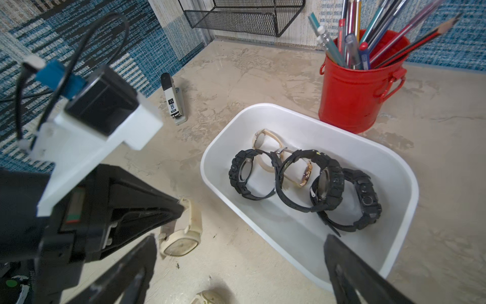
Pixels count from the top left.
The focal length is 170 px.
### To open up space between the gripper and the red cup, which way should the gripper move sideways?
left

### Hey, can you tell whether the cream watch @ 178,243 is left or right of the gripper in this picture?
left

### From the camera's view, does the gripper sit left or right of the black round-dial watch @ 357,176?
left

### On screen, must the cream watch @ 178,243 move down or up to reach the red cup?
up

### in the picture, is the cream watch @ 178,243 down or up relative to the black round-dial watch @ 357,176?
down

